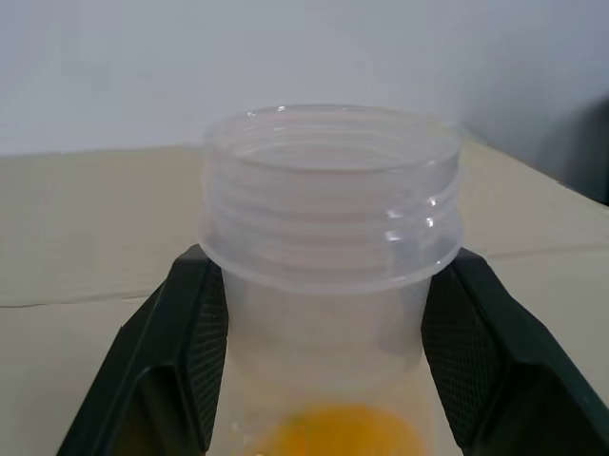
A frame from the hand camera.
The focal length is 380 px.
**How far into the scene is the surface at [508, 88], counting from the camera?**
Approx. 74 centimetres

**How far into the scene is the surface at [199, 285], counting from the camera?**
Approx. 7 centimetres

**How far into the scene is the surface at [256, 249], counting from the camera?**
Approx. 7 centimetres

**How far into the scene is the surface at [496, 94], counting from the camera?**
Approx. 74 centimetres

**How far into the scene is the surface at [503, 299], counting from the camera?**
Approx. 7 centimetres

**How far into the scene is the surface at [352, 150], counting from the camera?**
Approx. 7 centimetres

